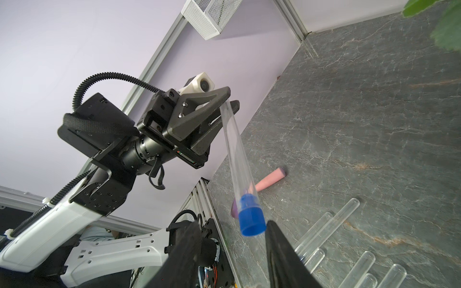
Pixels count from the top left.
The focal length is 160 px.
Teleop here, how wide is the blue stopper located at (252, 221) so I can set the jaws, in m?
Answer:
0.014 m.
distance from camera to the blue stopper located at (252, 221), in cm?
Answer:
8.8 cm.
